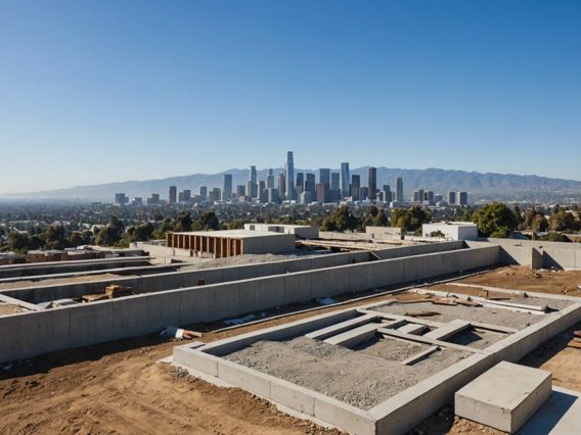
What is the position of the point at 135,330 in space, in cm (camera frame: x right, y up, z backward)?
(-461, -337, -1492)

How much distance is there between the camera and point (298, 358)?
37.5 ft

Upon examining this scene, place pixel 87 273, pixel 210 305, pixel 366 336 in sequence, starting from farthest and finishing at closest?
pixel 87 273
pixel 210 305
pixel 366 336

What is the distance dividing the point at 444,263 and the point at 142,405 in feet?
75.1

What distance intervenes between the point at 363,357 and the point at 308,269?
14578 millimetres

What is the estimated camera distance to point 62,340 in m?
13.2

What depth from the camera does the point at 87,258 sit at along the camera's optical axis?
34010mm

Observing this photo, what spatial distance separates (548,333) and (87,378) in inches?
506

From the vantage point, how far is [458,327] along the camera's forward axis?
14910 millimetres

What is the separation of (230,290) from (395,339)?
6342mm

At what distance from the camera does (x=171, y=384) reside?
10.7 metres

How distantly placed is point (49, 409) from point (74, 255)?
25934 millimetres

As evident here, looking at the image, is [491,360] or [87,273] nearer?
[491,360]

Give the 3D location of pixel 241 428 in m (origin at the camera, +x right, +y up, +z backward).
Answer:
(-0.84, -3.65, -8.61)

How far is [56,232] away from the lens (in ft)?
229

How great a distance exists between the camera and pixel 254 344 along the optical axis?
1264 cm

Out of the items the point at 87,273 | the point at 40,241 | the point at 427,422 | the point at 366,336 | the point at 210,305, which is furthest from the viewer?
the point at 40,241

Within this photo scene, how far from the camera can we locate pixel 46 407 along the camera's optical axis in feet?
31.7

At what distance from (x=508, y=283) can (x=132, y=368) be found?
2093cm

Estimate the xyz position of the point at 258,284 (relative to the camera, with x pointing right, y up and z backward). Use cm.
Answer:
(-121, -252, -1874)

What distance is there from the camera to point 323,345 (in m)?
12.6

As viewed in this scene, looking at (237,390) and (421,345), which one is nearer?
(237,390)
